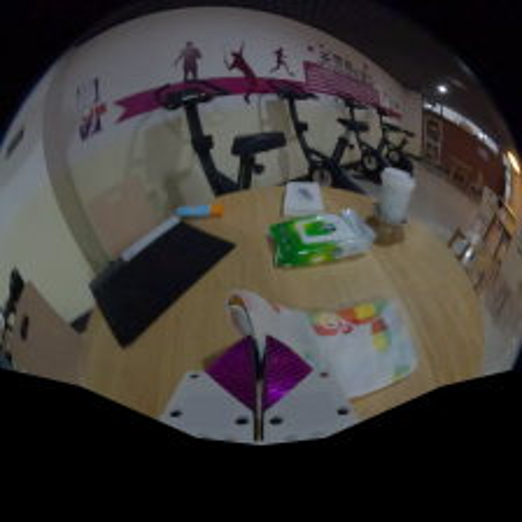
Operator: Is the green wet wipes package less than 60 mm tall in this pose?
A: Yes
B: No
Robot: A
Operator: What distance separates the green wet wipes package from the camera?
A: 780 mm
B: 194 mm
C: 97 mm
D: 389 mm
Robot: D
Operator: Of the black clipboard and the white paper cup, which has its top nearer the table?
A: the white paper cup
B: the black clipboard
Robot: B
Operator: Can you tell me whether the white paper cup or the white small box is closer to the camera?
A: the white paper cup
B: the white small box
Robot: A
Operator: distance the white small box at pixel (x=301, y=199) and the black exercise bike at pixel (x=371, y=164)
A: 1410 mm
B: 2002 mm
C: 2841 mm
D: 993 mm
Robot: C
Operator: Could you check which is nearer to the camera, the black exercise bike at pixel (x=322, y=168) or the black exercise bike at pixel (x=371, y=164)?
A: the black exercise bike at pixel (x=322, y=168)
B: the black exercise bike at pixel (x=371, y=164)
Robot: A
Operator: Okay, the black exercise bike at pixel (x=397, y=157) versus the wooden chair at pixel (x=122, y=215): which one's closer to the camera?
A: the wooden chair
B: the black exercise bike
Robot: A
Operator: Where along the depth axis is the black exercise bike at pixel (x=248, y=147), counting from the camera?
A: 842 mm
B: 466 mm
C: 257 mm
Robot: A
